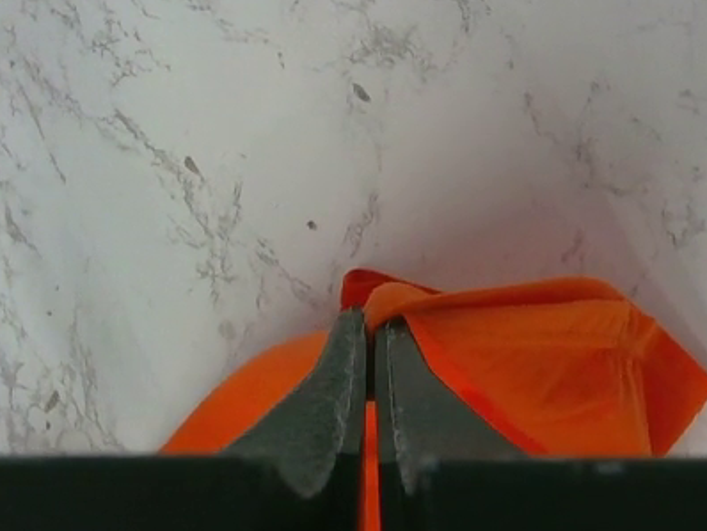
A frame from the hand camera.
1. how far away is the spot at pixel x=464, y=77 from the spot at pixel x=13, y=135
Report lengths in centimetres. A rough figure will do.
36 cm
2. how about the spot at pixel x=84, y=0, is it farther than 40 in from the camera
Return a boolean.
False
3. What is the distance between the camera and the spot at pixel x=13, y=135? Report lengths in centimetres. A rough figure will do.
52 cm
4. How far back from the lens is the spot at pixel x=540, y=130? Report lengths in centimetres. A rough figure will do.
33 cm
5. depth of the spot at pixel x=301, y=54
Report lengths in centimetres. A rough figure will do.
38 cm
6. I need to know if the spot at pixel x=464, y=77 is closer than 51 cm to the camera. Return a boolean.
True
